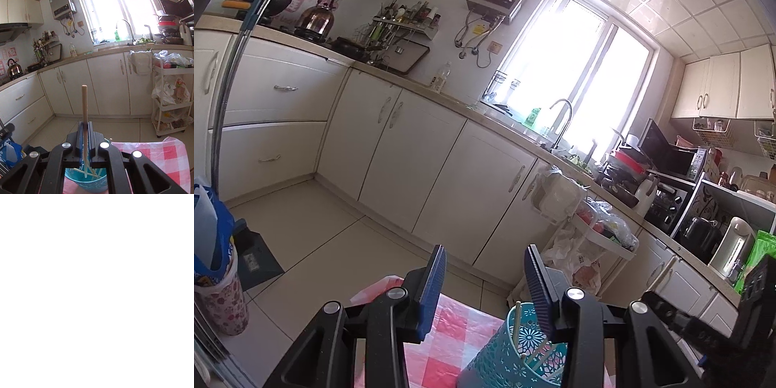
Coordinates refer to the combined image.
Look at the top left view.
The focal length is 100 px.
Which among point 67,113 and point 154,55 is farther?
point 67,113

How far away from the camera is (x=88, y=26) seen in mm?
1295

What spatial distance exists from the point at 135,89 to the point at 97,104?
1.520 ft

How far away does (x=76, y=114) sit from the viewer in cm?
137.9

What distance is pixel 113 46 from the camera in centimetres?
130.3

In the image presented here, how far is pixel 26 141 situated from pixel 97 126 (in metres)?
0.92

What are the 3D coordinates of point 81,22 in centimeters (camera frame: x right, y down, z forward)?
(-19.9, -113.6, 128.1)

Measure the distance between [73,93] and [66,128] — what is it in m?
0.45

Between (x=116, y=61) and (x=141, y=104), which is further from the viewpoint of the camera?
(x=141, y=104)

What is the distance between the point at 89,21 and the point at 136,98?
1311 mm

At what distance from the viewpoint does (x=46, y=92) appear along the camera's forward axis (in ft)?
4.50

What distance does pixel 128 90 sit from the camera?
100.8 centimetres

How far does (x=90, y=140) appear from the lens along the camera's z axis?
0.09 meters

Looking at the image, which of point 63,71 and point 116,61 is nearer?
point 116,61

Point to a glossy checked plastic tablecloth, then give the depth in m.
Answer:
(161,157), 0.273 m

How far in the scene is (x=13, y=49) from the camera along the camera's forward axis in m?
1.22

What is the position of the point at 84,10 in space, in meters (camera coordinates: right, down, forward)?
(-0.150, -1.344, 1.192)

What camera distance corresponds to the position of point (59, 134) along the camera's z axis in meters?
1.14
